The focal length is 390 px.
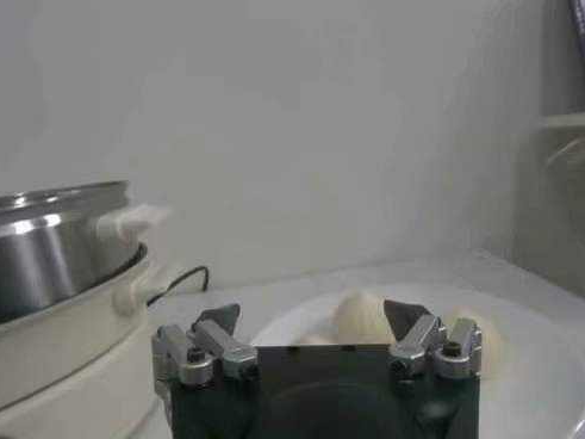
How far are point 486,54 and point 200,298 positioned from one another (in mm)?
651

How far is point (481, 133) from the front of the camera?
705 mm

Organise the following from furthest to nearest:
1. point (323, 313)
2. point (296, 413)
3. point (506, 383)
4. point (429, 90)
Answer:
point (429, 90), point (323, 313), point (506, 383), point (296, 413)

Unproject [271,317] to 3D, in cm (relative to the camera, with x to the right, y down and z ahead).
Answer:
(-3.0, 13.9, 55.3)

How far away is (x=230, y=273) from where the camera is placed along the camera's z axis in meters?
0.706

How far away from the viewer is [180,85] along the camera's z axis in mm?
637

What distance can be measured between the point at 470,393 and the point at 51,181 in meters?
0.694

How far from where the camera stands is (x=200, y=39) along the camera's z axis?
24.66 inches

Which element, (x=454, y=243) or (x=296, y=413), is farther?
(x=454, y=243)

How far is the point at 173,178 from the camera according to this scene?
66.5 centimetres

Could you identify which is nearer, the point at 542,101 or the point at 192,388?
the point at 192,388

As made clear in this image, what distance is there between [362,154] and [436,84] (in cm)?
17.7

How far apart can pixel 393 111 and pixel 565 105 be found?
332 millimetres

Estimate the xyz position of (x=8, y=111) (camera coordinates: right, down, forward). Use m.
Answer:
(-0.438, -0.166, 0.616)

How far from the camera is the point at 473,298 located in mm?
505

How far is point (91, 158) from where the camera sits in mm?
646

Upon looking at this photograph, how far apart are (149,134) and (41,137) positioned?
6.56 inches

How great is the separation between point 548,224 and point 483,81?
1.008 ft

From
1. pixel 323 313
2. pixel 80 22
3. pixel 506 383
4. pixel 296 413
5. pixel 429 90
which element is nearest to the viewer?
pixel 296 413

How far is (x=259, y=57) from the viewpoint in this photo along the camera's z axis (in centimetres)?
64.1

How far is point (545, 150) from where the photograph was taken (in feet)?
2.349

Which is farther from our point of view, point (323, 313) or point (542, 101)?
point (542, 101)

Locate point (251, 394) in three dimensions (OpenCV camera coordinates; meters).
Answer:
(-0.015, 0.063, 0.140)
